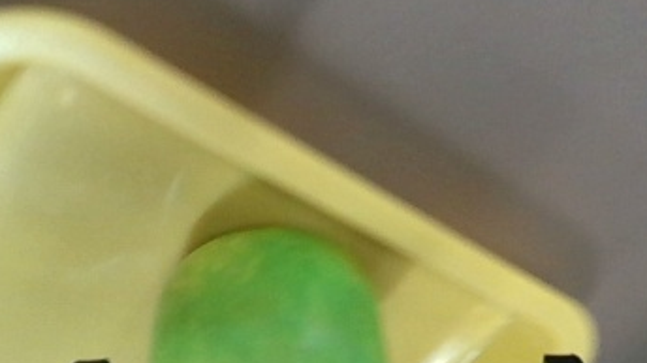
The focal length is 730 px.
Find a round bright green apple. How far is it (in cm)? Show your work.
Pixel: (269, 347)
Edge pixels: (153, 361), (384, 361)
Span in pixels = 384 - 153 = 231 px
Physical span ~ 7.4 cm
Depth = focal length * physical span / span in pixels = 730 * 7.4 / 231 = 23.4 cm
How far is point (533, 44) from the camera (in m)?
0.25
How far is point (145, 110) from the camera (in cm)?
20.1
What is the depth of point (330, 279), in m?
0.24
